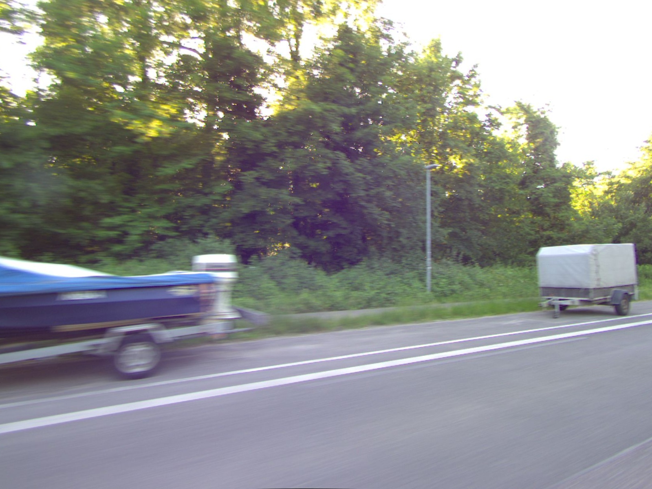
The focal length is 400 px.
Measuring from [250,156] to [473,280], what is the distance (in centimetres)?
1143

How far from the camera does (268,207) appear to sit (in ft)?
60.7

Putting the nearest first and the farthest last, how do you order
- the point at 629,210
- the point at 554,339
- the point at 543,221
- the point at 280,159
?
the point at 554,339 < the point at 280,159 < the point at 543,221 < the point at 629,210

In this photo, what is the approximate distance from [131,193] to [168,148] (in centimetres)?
543

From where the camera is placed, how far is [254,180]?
15721 millimetres

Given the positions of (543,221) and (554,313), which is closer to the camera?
(554,313)

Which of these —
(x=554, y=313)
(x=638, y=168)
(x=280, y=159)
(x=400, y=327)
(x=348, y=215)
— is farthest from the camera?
(x=638, y=168)

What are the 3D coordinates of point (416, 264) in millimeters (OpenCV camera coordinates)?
(4186, 887, 18899)

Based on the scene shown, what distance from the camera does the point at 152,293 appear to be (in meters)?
5.32

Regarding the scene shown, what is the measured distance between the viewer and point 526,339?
761 cm

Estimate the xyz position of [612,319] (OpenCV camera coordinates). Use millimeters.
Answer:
(7126, 1806, 10321)

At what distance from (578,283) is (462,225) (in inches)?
649

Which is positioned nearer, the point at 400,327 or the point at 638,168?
the point at 400,327

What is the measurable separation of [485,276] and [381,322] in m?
11.3

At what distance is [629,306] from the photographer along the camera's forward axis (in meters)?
13.4

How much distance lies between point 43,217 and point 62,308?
12.2m

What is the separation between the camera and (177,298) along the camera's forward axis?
5505 mm

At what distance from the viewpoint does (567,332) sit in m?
8.35

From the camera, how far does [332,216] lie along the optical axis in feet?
58.9

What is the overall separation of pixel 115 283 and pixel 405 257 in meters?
15.4

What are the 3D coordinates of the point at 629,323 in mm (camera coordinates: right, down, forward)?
(7091, 1772, 9712)

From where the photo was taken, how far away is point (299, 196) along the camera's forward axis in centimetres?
1755
